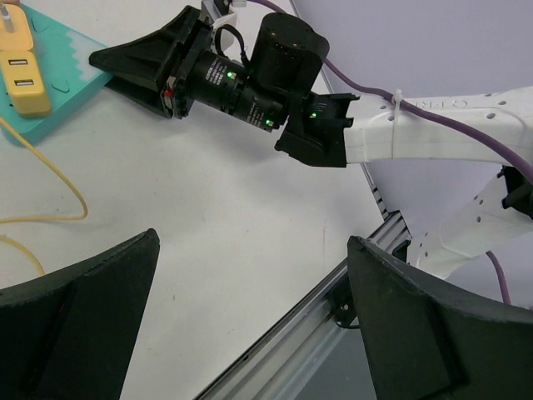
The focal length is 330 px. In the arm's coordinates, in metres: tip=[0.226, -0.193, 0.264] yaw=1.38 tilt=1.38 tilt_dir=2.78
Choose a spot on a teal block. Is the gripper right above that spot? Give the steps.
Teal block: at (62, 50)
Where the gripper would land: (92, 297)
Gap right in the picture ≈ -0.094 m
Gap up in the picture ≈ 0.227 m
Picture right, in the arm's axes = (cos(yaw), sin(yaw)) = (cos(1.38), sin(1.38)) = (0.190, 0.982)
Picture up, in the arm's axes = (-sin(yaw), cos(yaw)) = (-0.982, 0.190)
Move = gap right × picture right + gap up × picture up = -0.094 × (0.190, 0.982) + 0.227 × (-0.982, 0.190) = (-0.241, -0.049) m
Goal = tip + move = (0.226, -0.193) + (-0.241, -0.049) = (-0.015, -0.242) m
Length of the move = √((-0.241)² + (-0.049)²) = 0.246 m
Lined up (within 0.02 m)? 0.246 ≥ 0.02, so no
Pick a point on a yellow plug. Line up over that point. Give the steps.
Yellow plug: at (19, 67)
Where the gripper would land: (92, 297)
Gap right in the picture ≈ -0.116 m
Gap up in the picture ≈ 0.170 m
Picture right, in the arm's axes = (cos(yaw), sin(yaw)) = (cos(1.38), sin(1.38)) = (0.190, 0.982)
Picture up, in the arm's axes = (-sin(yaw), cos(yaw)) = (-0.982, 0.190)
Move = gap right × picture right + gap up × picture up = -0.116 × (0.190, 0.982) + 0.170 × (-0.982, 0.190) = (-0.189, -0.082) m
Goal = tip + move = (0.226, -0.193) + (-0.189, -0.082) = (0.037, -0.275) m
Length of the move = √((-0.189)² + (-0.082)²) = 0.206 m
Lined up before moving (within 0.02 m)? 0.206 ≥ 0.02, so no
